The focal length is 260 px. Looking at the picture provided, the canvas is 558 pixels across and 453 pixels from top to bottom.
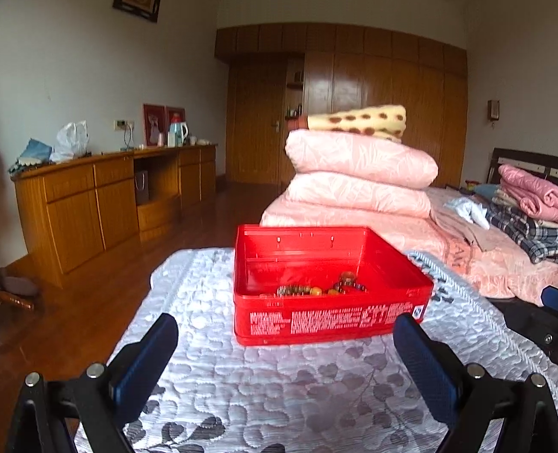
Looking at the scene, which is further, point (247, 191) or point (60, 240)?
point (247, 191)

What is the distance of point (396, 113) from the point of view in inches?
39.15

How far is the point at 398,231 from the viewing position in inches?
35.07

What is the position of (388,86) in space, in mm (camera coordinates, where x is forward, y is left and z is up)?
(2929, -1426, 1882)

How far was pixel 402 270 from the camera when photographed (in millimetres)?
362

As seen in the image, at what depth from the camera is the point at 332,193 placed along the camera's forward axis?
1058mm

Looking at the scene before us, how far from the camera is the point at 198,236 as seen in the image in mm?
1953

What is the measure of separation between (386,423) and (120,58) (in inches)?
107.39

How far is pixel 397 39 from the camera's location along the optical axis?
8.721ft

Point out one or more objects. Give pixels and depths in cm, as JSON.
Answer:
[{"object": "quilted grey-white cover", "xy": [267, 412], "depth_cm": 18.9}, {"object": "wooden sideboard", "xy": [112, 203], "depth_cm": 146.7}, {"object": "red open box", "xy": [327, 319], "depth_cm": 27.0}, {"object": "pink bed", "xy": [476, 241], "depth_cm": 80.3}]

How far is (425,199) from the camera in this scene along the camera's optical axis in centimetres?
102.0

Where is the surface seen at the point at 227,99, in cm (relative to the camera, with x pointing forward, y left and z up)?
(392.1, 84.6, 209.0)

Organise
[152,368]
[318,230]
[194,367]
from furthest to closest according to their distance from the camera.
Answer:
1. [318,230]
2. [194,367]
3. [152,368]

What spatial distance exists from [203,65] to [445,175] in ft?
12.01

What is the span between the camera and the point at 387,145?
3.260 ft

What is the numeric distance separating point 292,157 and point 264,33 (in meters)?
3.17

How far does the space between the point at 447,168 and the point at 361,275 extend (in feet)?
11.43

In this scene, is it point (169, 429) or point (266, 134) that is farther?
point (266, 134)
